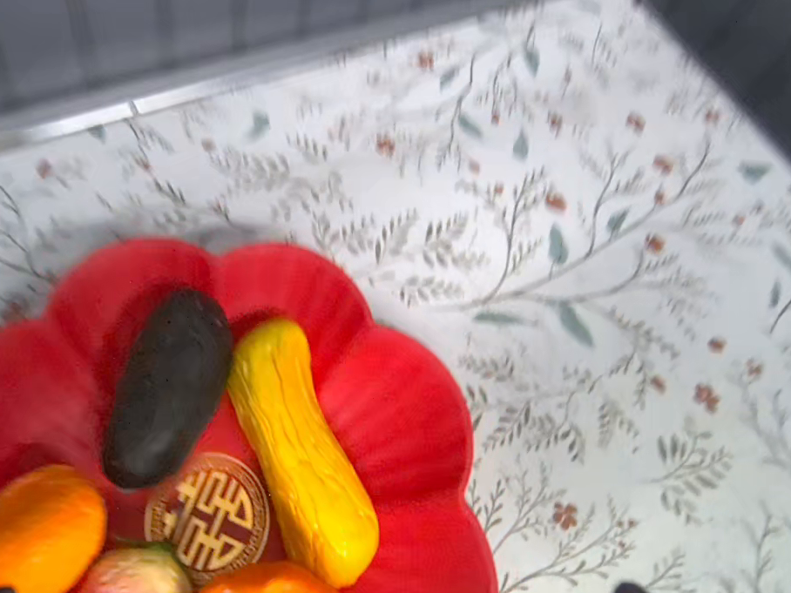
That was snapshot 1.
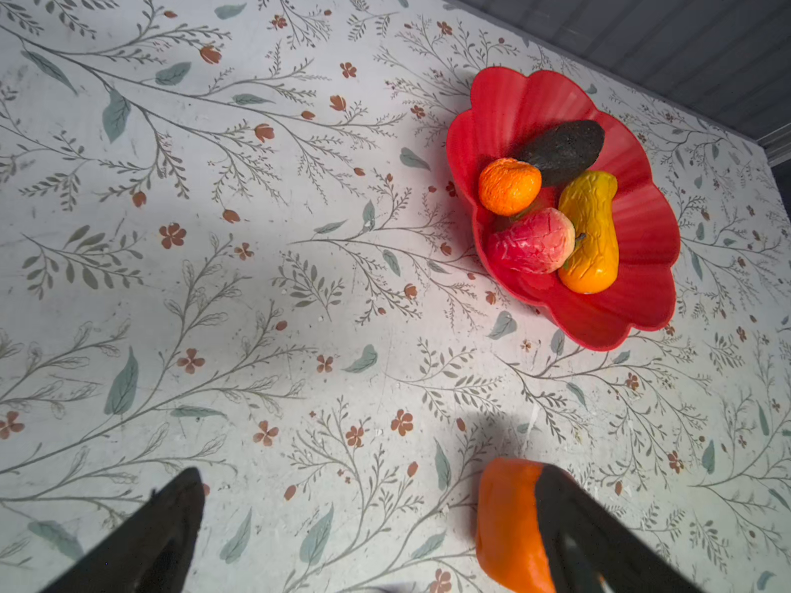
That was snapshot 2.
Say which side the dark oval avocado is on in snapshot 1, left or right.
Left.
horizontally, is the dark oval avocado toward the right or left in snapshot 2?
Right.
